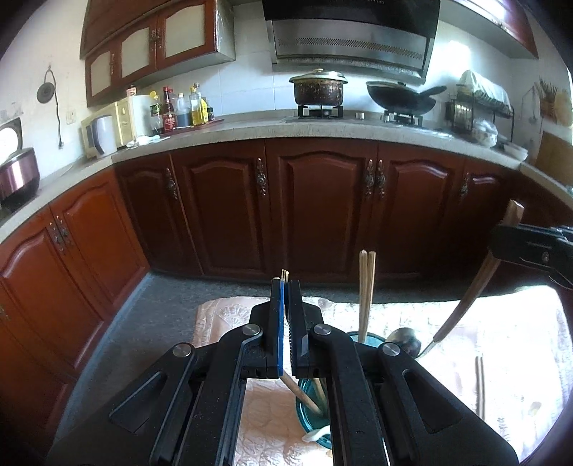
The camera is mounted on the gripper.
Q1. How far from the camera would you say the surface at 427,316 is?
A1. 29.0 cm or so.

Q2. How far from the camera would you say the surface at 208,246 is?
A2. 101.0 cm or so.

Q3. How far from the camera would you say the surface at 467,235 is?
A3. 77.8 cm or so.

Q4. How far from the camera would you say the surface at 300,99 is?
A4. 81.1 cm or so.

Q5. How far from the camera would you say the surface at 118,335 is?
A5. 83.5 cm or so.

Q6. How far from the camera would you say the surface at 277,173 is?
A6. 78.0 cm or so.

